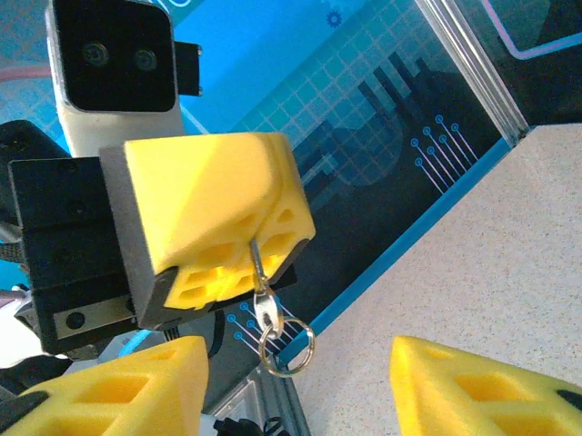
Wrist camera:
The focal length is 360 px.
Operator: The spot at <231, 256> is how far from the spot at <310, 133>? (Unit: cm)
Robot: 64.7 centimetres
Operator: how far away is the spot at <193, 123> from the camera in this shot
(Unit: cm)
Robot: 66.5 centimetres
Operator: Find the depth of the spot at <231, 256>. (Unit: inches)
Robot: 3.9 inches
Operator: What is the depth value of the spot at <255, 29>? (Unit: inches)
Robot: 25.9 inches
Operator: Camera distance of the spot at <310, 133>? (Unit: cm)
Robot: 71.5 centimetres
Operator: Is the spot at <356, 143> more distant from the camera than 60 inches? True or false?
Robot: False
